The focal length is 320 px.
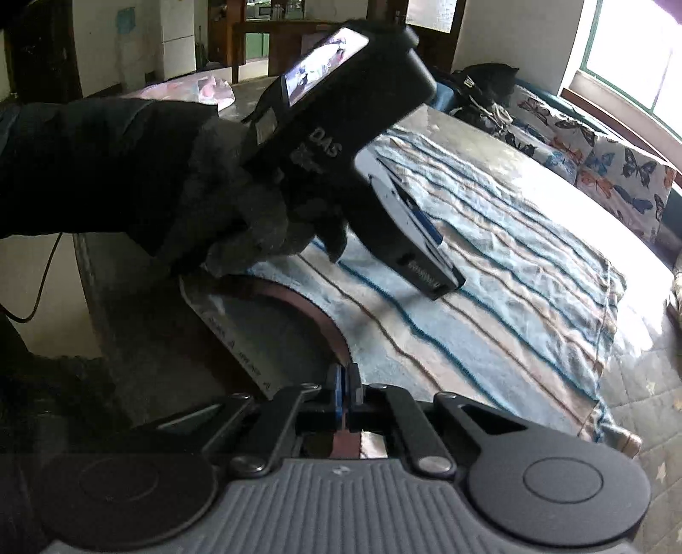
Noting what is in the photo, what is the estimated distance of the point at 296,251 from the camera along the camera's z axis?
0.627ft

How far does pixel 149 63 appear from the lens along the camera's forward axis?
285.5 cm

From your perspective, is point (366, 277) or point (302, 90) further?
point (366, 277)

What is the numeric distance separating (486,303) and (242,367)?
0.631 ft

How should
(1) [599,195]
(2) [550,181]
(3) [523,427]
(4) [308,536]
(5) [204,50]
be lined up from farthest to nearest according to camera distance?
(5) [204,50] > (1) [599,195] > (2) [550,181] > (3) [523,427] > (4) [308,536]

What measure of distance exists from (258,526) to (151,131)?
0.619 feet

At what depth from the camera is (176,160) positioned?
5.68 inches

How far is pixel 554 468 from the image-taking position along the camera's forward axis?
4.6cm

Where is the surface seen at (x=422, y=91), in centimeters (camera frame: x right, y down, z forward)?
(3.2, -8.0, 10.3)

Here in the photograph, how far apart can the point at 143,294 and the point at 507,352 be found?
0.928ft

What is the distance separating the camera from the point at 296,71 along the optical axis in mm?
123

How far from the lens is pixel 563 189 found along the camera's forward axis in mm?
433

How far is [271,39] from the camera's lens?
7.942ft

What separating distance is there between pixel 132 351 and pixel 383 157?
362 mm

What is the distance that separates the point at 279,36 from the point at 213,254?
133.77 inches

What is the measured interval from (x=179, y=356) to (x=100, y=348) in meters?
0.070

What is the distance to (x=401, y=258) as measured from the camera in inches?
6.33

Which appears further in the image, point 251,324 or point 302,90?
point 251,324

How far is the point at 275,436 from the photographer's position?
68 mm

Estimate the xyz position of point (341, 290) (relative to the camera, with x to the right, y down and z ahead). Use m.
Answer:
(0.001, -0.004, 0.232)

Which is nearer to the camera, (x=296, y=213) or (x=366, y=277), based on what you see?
(x=296, y=213)

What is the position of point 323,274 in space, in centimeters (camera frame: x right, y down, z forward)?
(-1.3, -1.6, 24.0)

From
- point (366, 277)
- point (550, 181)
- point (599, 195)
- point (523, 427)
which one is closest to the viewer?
point (523, 427)
